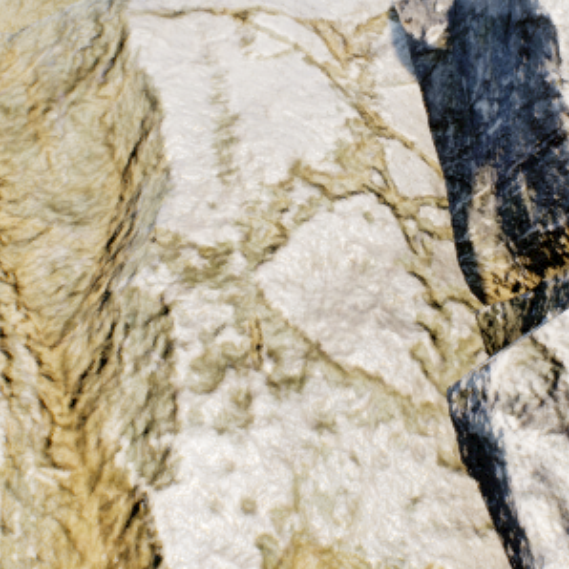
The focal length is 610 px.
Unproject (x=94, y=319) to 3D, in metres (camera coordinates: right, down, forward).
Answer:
(-1.19, 0.19, 4.33)

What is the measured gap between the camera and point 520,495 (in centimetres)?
358

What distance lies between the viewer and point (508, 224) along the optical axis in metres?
4.73

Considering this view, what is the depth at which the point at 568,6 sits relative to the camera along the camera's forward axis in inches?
162

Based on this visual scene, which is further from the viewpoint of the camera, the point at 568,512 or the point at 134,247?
the point at 134,247

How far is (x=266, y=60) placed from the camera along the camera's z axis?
582 centimetres

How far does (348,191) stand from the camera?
5.14 m

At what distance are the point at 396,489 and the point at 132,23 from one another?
4.57 m

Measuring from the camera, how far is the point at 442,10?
21.3 feet

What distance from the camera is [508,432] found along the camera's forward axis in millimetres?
3688

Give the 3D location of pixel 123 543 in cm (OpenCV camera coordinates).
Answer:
(-80, 132, 362)

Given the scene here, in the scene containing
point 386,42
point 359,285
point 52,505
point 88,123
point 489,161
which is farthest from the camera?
point 386,42

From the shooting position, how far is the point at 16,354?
414cm

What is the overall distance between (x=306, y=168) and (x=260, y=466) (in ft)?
8.06

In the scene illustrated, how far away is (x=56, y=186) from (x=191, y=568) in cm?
336

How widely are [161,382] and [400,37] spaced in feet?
16.6

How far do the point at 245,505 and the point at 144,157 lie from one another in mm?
2895

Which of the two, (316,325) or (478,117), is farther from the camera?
(478,117)

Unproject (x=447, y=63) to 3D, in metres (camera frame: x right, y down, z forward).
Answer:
(1.75, -2.37, 6.10)

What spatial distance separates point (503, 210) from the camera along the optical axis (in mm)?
4831

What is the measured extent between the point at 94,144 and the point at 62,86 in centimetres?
70

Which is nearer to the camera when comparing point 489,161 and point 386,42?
point 489,161

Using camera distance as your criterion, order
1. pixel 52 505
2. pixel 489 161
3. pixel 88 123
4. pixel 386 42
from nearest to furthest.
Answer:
pixel 52 505 → pixel 489 161 → pixel 88 123 → pixel 386 42
